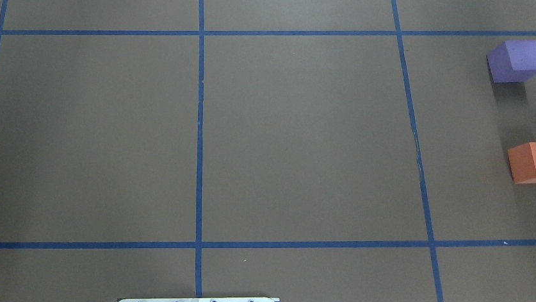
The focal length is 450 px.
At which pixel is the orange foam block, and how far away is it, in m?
(530, 163), 0.761 m
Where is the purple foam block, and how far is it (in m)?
(510, 61), 0.820 m
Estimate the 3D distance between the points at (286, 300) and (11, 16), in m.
0.740
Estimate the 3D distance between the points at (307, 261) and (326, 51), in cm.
39.4
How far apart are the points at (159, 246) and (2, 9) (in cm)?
56.6
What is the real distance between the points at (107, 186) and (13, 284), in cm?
21.2
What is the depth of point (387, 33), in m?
0.904
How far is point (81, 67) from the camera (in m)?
0.871
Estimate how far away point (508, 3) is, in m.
0.933
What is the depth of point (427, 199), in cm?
79.0
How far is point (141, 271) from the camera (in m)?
0.744
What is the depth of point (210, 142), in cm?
82.2
